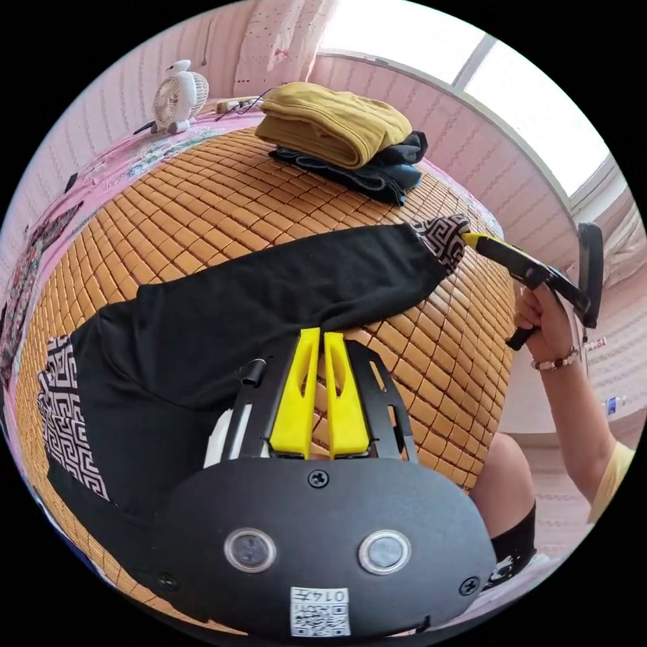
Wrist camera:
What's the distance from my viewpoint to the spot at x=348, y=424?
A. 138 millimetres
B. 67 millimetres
B.
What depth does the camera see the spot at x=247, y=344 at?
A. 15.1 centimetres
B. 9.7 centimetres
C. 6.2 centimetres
A.
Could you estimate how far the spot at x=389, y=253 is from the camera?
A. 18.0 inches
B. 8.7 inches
B.
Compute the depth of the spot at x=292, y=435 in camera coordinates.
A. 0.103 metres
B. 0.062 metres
B.
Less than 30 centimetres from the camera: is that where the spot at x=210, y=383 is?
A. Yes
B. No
A.
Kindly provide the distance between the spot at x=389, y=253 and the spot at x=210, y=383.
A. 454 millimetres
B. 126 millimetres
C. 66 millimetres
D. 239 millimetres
D.
